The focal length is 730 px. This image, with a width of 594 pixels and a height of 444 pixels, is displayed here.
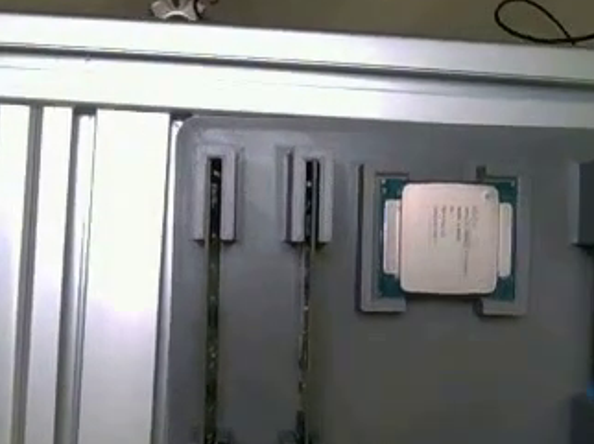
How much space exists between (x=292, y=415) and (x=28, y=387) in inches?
4.21

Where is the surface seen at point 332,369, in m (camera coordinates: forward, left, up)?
(0.285, -0.014, -0.058)

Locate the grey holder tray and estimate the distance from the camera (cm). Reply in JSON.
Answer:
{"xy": [436, 420], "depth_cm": 28.8}

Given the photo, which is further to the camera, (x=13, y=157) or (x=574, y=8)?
(x=574, y=8)

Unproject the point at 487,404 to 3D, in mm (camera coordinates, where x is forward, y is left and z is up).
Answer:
(291, -75, -72)

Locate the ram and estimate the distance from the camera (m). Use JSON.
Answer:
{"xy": [305, 345], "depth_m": 0.281}

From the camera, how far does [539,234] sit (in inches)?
11.65

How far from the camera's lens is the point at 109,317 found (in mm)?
287

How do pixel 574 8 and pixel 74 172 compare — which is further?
pixel 574 8

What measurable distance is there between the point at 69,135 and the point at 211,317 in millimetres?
94

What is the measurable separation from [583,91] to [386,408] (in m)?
0.154

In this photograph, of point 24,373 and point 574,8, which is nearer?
point 24,373

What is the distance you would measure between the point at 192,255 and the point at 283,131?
6.0 cm

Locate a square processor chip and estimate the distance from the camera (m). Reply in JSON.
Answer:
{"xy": [449, 240], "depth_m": 0.279}

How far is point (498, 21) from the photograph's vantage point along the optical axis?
3.999ft

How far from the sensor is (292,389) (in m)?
0.282

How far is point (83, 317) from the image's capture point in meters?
0.286

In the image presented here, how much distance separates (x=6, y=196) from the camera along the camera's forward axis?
285mm

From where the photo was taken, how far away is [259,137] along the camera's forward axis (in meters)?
0.288

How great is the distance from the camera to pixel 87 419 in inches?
11.17
